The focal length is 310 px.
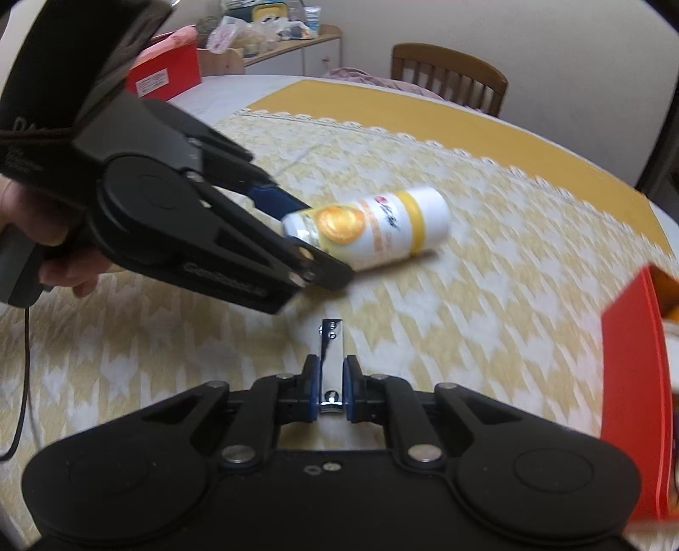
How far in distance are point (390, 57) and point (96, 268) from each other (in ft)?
3.950

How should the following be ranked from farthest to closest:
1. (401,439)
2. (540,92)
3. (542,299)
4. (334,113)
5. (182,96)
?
(540,92), (182,96), (334,113), (542,299), (401,439)

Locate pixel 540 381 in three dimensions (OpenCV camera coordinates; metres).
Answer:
(0.132, 0.058, 0.163)

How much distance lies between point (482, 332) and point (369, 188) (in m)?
0.162

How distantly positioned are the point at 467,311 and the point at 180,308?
0.627 ft

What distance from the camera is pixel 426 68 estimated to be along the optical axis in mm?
884

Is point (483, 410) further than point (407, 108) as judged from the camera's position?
No

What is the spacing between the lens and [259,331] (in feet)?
0.615

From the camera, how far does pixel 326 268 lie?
0.549 ft

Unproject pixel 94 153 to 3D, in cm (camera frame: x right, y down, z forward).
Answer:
(-7.6, -4.4, 7.3)

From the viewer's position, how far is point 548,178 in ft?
1.016

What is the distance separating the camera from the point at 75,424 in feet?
0.458

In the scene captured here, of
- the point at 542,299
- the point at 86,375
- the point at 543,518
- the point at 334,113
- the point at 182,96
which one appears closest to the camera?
the point at 543,518

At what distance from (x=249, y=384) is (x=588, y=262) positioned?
306 millimetres

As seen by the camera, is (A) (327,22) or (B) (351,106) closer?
(B) (351,106)

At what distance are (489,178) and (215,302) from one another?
0.962 feet

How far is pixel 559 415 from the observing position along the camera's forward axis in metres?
0.148

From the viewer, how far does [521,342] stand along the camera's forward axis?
0.181 m

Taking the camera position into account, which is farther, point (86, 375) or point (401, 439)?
point (86, 375)

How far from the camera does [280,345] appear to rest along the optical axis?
18.2 cm

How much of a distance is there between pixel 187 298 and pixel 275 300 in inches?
4.22

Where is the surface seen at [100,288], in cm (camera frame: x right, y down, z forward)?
(-18.8, -0.1, 20.7)

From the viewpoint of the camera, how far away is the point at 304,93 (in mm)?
447
